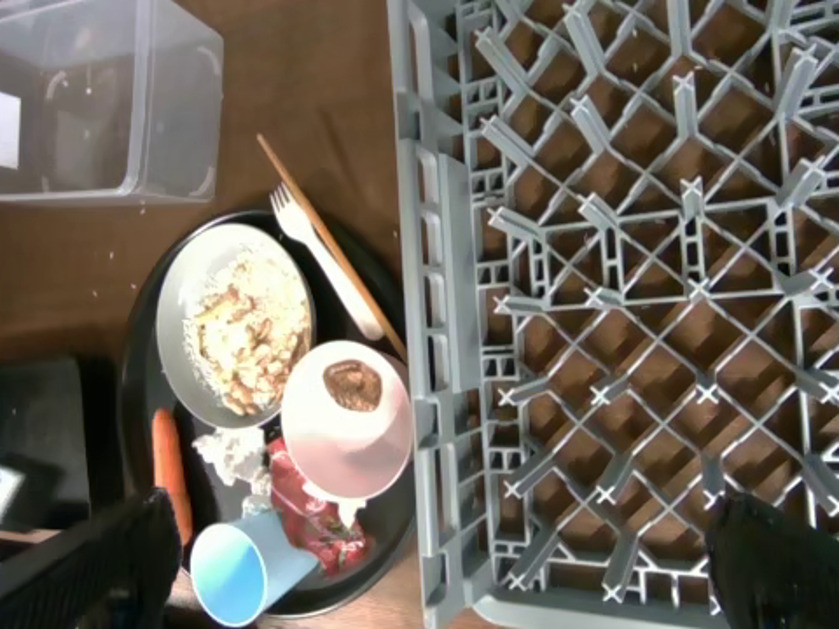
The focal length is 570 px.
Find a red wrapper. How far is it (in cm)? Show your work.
Location: (318, 533)
Edge pixels: (271, 474), (354, 566)
Size in the image = sqrt((354 - 271)^2 + (566 - 474)^2) = 124 px
Actual size: about 10.2 cm
Depth = focal length * actual size / size in the image = 570 * 10.2 / 124 = 46.9 cm
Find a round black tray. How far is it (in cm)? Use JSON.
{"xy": [318, 594], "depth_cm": 48.3}
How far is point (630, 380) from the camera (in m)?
0.380
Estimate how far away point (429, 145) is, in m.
0.367
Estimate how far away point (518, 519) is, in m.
0.411
